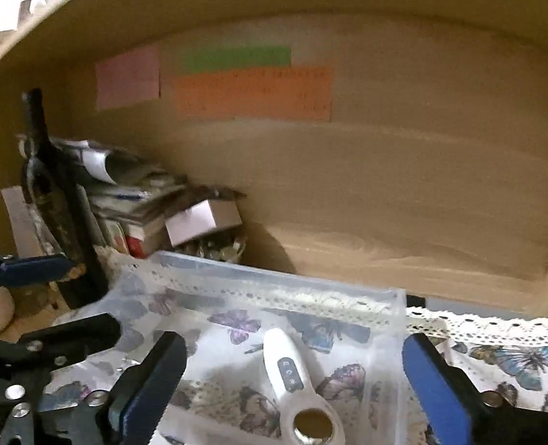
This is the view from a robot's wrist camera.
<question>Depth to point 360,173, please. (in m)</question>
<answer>About 0.336 m.</answer>
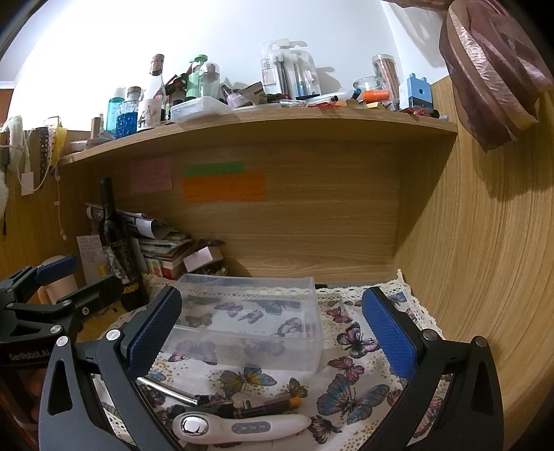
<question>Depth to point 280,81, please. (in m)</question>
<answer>About 0.368 m.</answer>
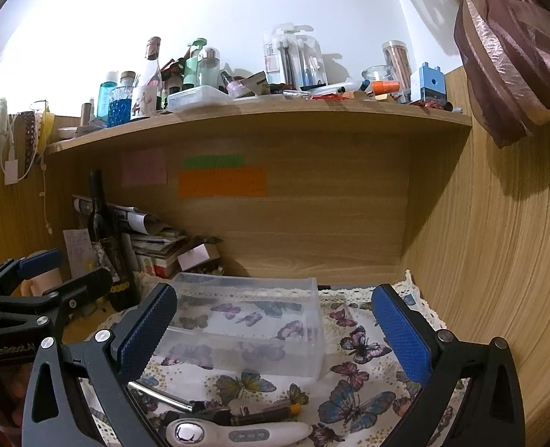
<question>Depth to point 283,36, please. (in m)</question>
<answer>About 0.355 m.</answer>
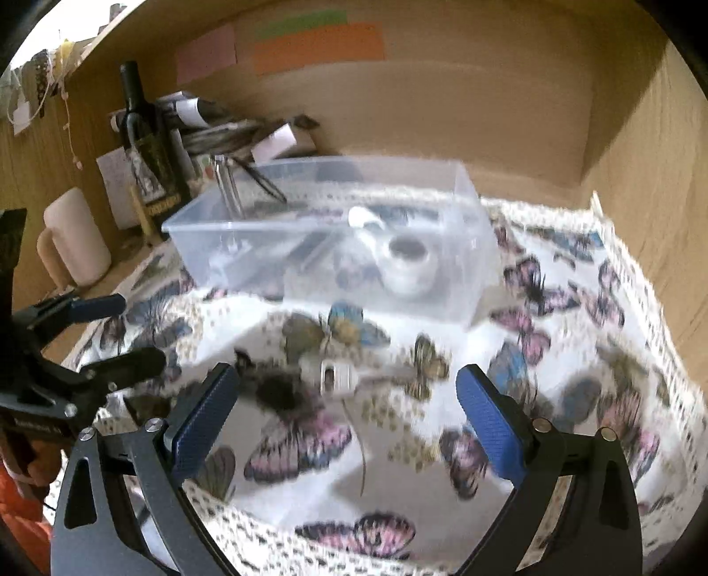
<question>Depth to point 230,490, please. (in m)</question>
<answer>About 0.113 m.</answer>
